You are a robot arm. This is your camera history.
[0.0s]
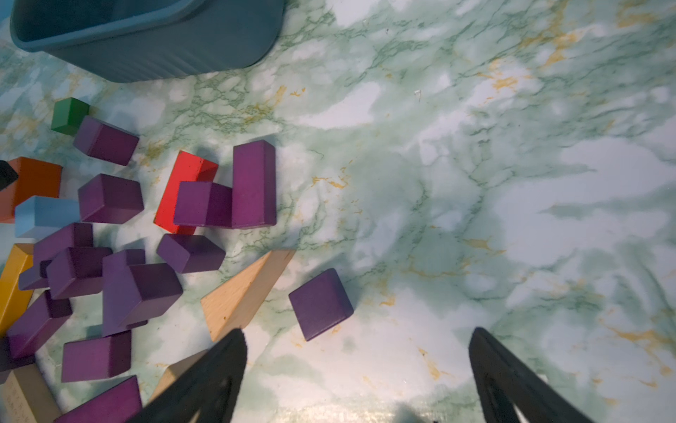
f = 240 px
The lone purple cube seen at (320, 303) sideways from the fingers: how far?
20 mm left
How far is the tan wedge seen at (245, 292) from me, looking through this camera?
about 141 mm
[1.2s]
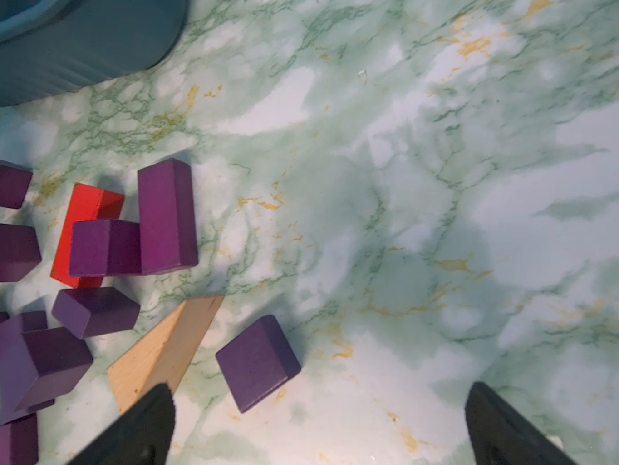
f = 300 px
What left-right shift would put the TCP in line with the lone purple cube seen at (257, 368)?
26 mm left
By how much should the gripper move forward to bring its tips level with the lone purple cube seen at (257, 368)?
about 35 mm
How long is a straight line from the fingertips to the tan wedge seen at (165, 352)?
about 86 mm
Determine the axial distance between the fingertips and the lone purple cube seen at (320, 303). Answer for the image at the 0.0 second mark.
about 41 mm
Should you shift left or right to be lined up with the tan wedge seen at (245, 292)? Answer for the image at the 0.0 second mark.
left
